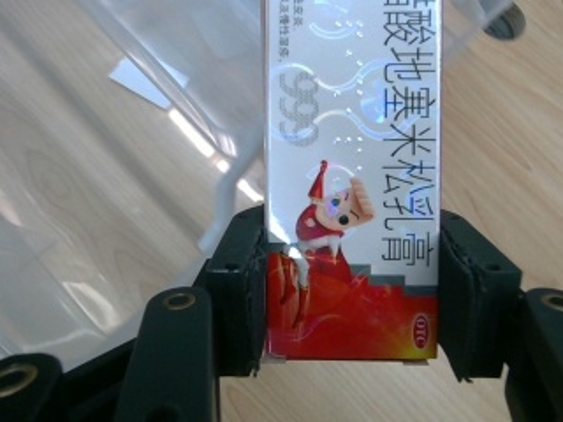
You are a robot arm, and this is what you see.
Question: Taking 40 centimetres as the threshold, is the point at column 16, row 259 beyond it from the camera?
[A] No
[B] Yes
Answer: A

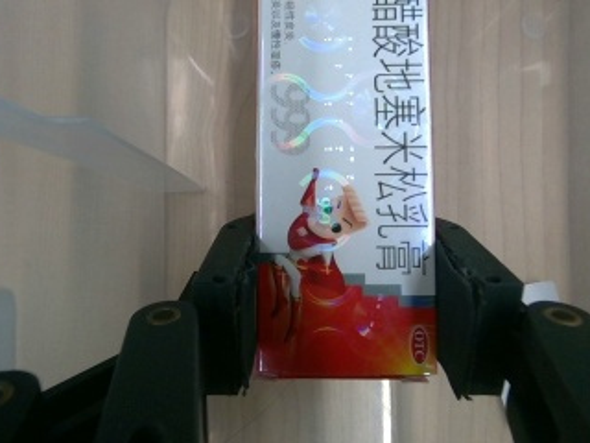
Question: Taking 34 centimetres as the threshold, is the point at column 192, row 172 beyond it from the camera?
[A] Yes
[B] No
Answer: B

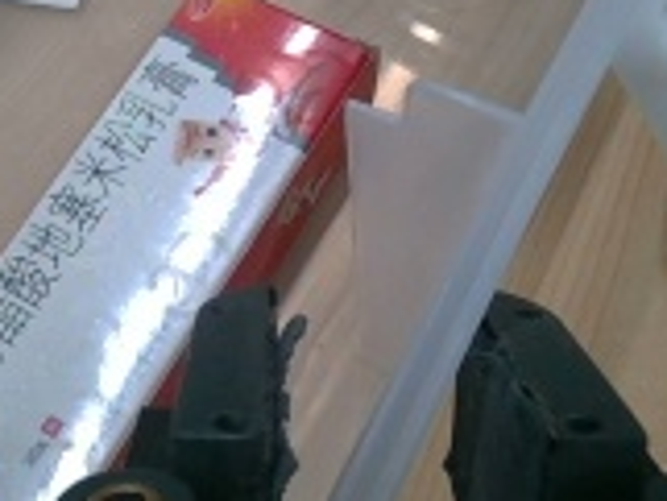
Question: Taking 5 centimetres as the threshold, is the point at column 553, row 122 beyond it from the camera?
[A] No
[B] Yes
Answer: B

